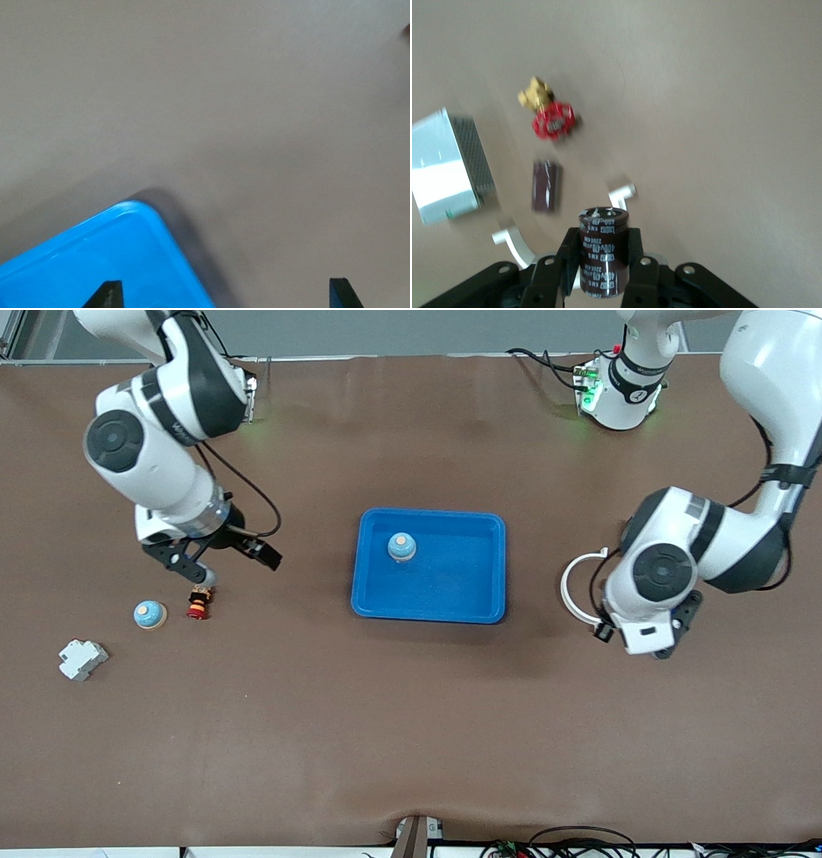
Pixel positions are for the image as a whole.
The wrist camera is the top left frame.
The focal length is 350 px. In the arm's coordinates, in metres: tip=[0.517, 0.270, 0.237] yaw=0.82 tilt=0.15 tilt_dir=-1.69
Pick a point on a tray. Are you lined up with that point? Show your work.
Tray: pixel (58, 275)
Going straight down, the gripper lands at: (262, 167)
Error right in the image ~ -0.264 m
Error up in the image ~ -0.144 m
Image right, in the arm's axes = (cos(yaw), sin(yaw)) = (cos(0.82), sin(0.82)) = (0.682, 0.731)
Image up, in the arm's axes = (-sin(yaw), cos(yaw)) = (-0.731, 0.682)
Move = error right * image right + error up * image up = -0.264 * (0.682, 0.731) + (-0.144) * (-0.731, 0.682) = (-0.075, -0.291) m
Goal = tip + move = (0.517, 0.270) + (-0.075, -0.291) = (0.442, -0.021) m
Distance to move = sqrt((-0.075)**2 + (-0.291)**2) = 0.301 m
Lined up (within 0.02 m)? 0.301 >= 0.02, so no
